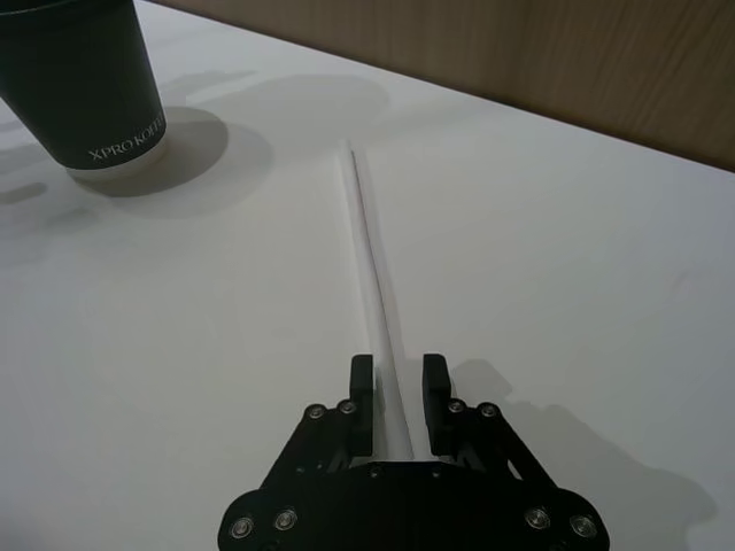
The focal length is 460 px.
the surface at x=415, y=481 z distance from camera (meters) = 0.107
the straw seen at x=365, y=246 z distance from camera (meters) = 0.234
the surface at x=82, y=93 z distance from camera (meters) = 0.221
the surface at x=85, y=235 z distance from camera (meters) = 0.244
the surface at x=144, y=92 z distance from camera (meters) = 0.250
the surface at x=623, y=437 z distance from camera (meters) = 0.171
farther from lens, the surface at x=509, y=127 or the surface at x=574, y=233 = surface at x=509, y=127
